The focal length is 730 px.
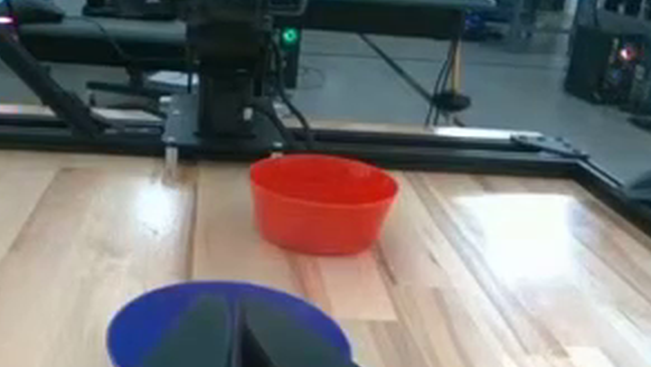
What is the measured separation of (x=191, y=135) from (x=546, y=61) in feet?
17.220

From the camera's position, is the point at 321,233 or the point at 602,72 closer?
the point at 321,233

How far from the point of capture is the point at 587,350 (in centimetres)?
49.0

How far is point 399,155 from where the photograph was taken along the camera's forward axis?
79.7 centimetres

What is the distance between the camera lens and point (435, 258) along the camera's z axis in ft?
1.943

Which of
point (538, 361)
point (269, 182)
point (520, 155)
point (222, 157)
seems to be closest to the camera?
point (538, 361)

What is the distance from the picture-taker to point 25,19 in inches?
43.77

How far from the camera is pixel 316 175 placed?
0.640m

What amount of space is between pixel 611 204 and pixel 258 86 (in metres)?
0.357

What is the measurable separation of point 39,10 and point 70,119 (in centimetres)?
48.5

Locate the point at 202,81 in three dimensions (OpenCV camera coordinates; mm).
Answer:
(-128, -105, 744)

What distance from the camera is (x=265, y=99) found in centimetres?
78.0

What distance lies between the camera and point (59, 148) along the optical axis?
2.418 ft

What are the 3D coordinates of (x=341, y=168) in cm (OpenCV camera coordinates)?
(1.0, -1.2, 63.9)

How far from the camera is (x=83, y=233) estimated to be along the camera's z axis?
0.552 metres

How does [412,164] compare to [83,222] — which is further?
[412,164]

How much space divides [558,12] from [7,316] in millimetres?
5343

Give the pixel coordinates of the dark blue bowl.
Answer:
(162, 318)
